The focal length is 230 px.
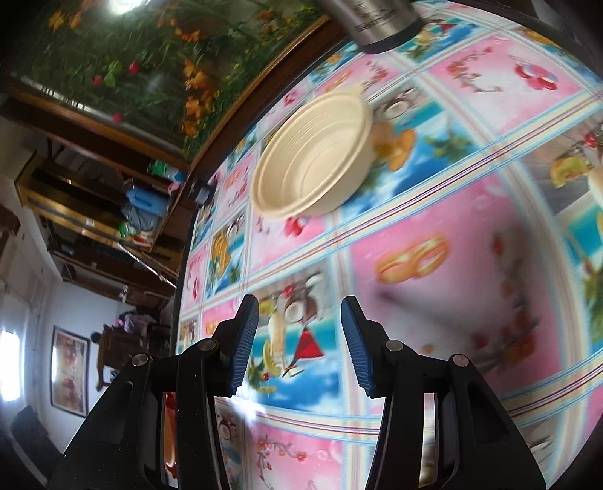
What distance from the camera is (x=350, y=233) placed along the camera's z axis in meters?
0.193

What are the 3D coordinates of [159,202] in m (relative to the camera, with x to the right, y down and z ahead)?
(-0.986, -0.312, 1.415)

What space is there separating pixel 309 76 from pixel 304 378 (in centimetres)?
47.3

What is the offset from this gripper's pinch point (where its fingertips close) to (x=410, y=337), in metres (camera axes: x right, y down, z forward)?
(0.071, 0.023, 0.001)

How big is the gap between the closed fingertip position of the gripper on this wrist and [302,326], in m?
0.077

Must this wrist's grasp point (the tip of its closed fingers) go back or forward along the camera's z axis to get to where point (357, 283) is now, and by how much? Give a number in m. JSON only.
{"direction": "forward", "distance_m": 0.045}

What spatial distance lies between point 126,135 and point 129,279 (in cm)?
272.8

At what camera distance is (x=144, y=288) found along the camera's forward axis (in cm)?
296.8

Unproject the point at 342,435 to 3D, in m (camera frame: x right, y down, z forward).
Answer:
(0.033, 0.146, 0.132)

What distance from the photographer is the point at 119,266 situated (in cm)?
284.3

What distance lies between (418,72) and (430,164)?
0.455 ft

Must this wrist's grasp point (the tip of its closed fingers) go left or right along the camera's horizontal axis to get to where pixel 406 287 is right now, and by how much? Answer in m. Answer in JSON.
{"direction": "right", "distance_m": 0.072}

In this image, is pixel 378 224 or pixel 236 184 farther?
pixel 236 184

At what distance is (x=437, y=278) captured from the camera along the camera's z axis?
0.426ft

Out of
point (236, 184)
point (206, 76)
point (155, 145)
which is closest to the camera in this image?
point (236, 184)

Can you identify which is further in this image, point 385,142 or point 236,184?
point 236,184

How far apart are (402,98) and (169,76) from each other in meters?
1.182

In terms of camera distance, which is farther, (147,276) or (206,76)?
(147,276)

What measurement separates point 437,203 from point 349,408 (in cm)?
16.3

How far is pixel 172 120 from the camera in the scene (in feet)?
3.352

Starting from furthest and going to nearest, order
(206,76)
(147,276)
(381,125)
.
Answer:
1. (147,276)
2. (206,76)
3. (381,125)

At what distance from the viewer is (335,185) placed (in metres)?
0.165

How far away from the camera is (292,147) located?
0.798 feet

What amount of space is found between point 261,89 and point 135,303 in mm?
3949

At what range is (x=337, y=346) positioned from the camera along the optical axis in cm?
16.7

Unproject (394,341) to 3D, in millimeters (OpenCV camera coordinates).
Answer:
(36, 36, 77)

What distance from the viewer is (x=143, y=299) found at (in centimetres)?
318.4
